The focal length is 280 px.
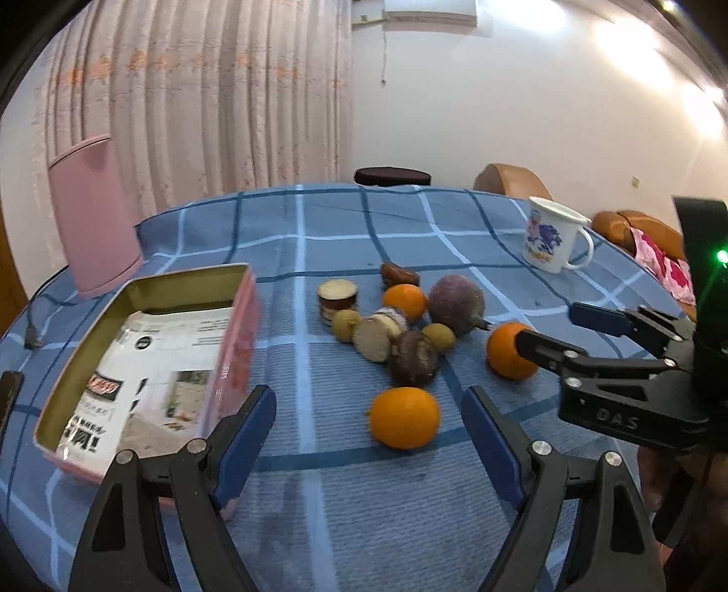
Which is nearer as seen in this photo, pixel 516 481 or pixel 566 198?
pixel 516 481

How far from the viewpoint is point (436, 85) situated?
1.800m

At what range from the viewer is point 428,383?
0.591ft

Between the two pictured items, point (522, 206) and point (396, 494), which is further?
point (522, 206)

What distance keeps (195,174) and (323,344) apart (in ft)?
4.054

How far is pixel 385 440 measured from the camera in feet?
0.463

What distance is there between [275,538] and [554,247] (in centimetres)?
43.9

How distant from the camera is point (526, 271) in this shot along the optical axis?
1.130 ft

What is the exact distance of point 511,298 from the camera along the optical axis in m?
0.282

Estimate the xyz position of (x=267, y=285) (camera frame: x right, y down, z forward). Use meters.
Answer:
(-0.107, -0.031, 0.289)

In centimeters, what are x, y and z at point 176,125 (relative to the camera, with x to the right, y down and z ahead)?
(-81.2, -80.2, 78.0)

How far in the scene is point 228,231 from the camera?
1.256 ft

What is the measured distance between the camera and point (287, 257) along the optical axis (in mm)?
334

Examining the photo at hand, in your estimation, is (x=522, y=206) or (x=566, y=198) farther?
(x=566, y=198)

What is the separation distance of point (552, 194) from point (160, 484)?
299.1 centimetres

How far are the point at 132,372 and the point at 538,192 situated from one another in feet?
5.249

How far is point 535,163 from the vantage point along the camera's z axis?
1.969 metres

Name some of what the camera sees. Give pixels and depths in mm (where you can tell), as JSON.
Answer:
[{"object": "dark passion fruit", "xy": [413, 360], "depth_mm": 176}, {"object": "pink tin box", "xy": [150, 364], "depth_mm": 183}, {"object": "cable", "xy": [32, 337]}, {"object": "blue checked tablecloth", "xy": [364, 219], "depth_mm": 420}, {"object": "big purple round fruit", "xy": [457, 297], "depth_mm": 206}]
